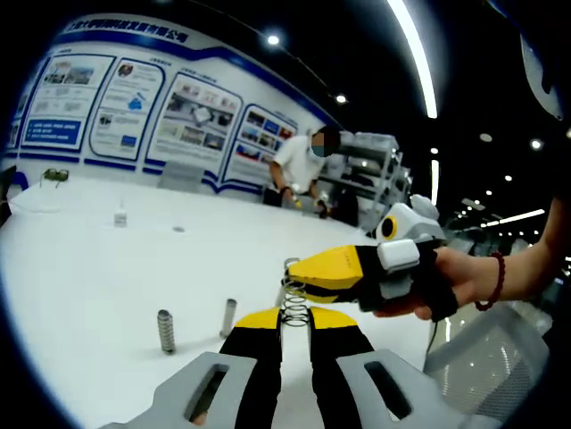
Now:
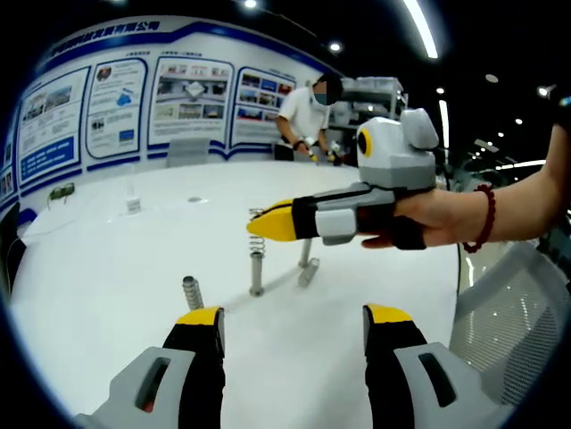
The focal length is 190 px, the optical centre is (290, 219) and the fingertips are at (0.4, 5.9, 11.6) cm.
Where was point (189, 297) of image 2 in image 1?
[162, 329]
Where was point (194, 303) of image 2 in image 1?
[167, 337]
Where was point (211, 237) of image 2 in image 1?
[189, 273]
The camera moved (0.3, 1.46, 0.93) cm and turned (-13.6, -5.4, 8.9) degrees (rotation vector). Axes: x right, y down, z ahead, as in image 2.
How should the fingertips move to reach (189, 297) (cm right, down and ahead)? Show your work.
Same point in image 1: (162, 329)
Lens distortion: too large to triangulate
Depth ≈ 14.3 cm
Right of the camera ≈ -9.1 cm
Down from the camera ≈ 7.0 cm
From the fingertips = (right, down, depth) - fingertips = (-9.1, 7.0, 14.3) - (0.4, 5.9, 11.6) = (-9.5, 1.1, 2.7) cm
Between the fingers? no
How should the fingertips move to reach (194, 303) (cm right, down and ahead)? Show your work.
Same point in image 1: (167, 337)
Lens distortion: too large to triangulate
Depth ≈ 14.8 cm
Right of the camera ≈ -8.9 cm
Down from the camera ≈ 7.8 cm
From the fingertips = (right, down, depth) - fingertips = (-8.9, 7.8, 14.8) - (0.4, 5.9, 11.6) = (-9.3, 1.9, 3.2) cm
Between the fingers? no
